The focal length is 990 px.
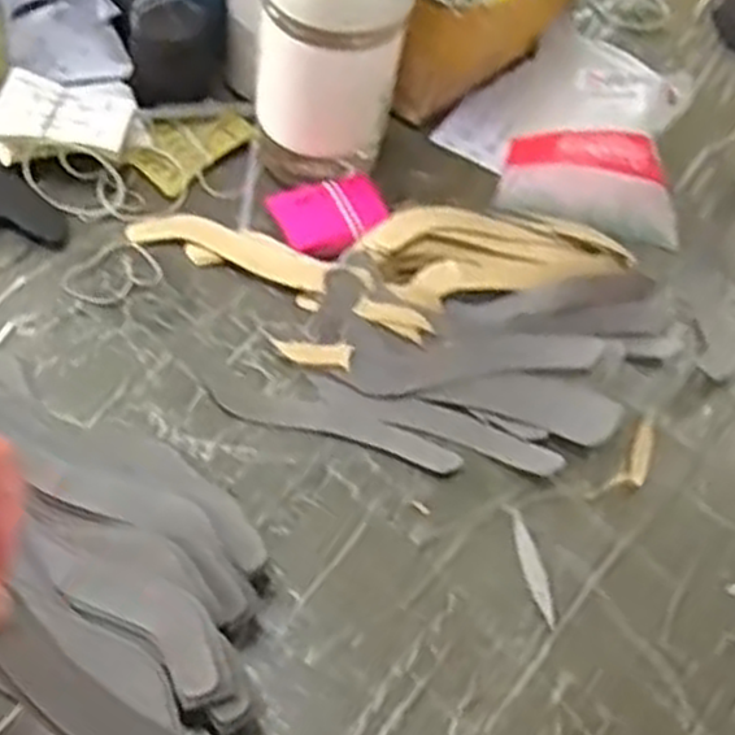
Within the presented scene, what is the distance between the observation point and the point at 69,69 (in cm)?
67.2

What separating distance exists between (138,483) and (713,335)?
1.181 feet

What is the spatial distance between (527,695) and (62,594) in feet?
0.733

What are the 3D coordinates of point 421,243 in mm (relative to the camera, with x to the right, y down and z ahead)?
(31, -73, 607)

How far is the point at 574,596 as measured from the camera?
1.639 feet

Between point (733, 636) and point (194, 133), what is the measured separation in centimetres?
43.9

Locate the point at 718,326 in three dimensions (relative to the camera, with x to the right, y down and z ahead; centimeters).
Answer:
(21.1, -2.3, 62.8)

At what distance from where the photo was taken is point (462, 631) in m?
0.481

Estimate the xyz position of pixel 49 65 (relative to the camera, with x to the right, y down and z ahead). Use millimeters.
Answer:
(-218, -206, 687)

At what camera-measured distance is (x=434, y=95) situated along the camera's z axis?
2.292ft

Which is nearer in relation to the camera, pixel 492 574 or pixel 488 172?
pixel 492 574

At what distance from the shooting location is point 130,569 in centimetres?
44.5

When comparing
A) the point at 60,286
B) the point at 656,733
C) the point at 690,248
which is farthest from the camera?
the point at 690,248

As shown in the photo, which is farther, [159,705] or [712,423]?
[712,423]

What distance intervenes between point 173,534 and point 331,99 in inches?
11.32

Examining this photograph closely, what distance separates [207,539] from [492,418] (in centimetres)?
18.2

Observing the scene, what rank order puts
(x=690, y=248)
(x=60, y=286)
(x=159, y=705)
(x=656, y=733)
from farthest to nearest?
(x=690, y=248)
(x=60, y=286)
(x=656, y=733)
(x=159, y=705)

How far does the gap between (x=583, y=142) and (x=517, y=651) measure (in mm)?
347

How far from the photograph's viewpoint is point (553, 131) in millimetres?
676

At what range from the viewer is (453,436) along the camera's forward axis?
1.786 ft

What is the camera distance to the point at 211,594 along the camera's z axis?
17.39 inches

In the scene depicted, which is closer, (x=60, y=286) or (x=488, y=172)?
(x=60, y=286)

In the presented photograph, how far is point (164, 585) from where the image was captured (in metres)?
0.442
